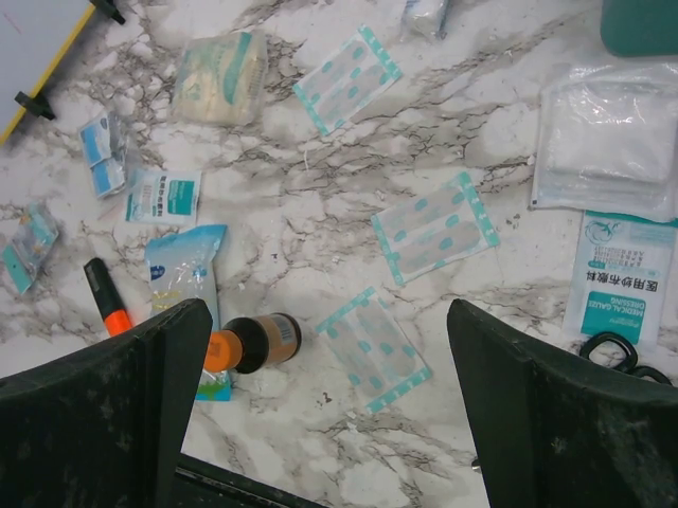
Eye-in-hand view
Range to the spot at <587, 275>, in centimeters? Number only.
30.1

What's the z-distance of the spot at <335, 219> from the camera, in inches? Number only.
14.8

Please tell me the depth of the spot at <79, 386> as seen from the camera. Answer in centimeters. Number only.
7.8

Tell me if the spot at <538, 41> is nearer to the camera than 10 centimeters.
no

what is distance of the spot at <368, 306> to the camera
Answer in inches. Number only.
14.1

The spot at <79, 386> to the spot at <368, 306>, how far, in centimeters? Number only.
29.1

